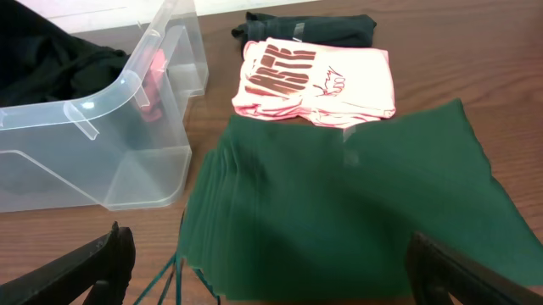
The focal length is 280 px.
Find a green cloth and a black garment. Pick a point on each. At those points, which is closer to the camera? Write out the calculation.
Green cloth: at (316, 196), depth ~ 21.6 cm
Black garment: at (328, 30), depth ~ 38.4 cm
Comparison: 21.6 < 38.4
Closer: green cloth
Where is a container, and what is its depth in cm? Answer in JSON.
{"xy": [93, 152], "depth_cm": 20.0}
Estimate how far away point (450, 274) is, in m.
0.07
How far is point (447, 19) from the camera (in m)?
0.43
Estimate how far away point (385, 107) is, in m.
0.28
